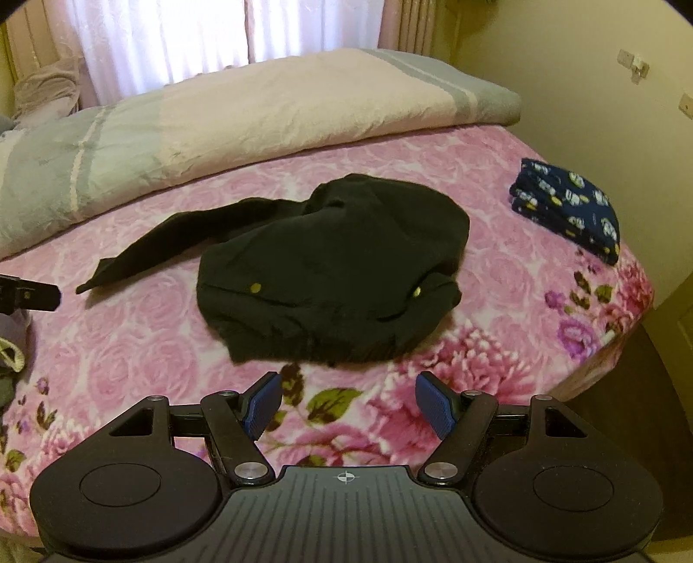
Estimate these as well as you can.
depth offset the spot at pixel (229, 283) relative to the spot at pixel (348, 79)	-433 mm
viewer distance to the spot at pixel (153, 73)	1227 mm
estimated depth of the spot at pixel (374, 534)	42 mm
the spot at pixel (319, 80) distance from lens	878 mm
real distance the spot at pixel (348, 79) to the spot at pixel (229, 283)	842 mm
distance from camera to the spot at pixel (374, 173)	744 mm
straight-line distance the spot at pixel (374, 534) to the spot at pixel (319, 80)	1127 mm
